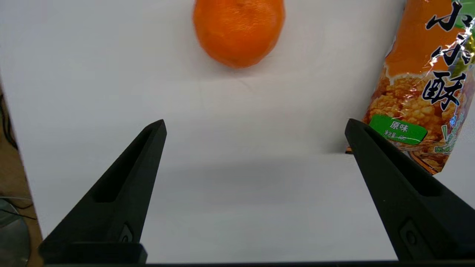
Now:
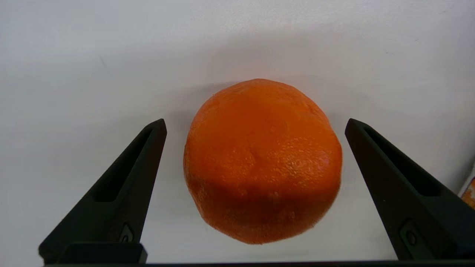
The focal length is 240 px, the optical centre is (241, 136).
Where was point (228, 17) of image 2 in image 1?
out of view
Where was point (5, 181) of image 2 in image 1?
[64, 68]
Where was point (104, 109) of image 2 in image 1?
[139, 13]
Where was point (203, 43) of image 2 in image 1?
out of view
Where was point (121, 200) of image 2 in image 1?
on the gripper
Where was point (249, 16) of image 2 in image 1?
out of view
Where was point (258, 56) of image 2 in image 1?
out of view
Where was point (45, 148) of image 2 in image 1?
[96, 41]
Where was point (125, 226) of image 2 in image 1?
on the gripper
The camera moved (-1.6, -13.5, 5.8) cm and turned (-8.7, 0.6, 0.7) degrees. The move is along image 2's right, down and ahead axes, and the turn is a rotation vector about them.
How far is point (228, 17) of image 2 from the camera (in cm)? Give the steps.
Same point in image 1: out of view, so can't triangulate
Depth by eye ≈ 13.1 cm
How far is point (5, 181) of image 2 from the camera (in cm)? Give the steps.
Same point in image 1: (64, 68)
Lens distortion: small
With the camera's turn undone = (64, 68) rotated by (8.7, -0.6, -0.7) degrees = (49, 28)
Parallax in y = 28 - 181 = -153 px
Pixels from centre = 28 - 136 = -108 px
Depth = (focal length · move down - pixels from centre · move ahead) / parallax = (240 · (-13.5) - (-108) · 5.8) / (-153) = (-3240 - (-626.4)) / (-153) = -2613.6 / (-153) = 17.1 cm
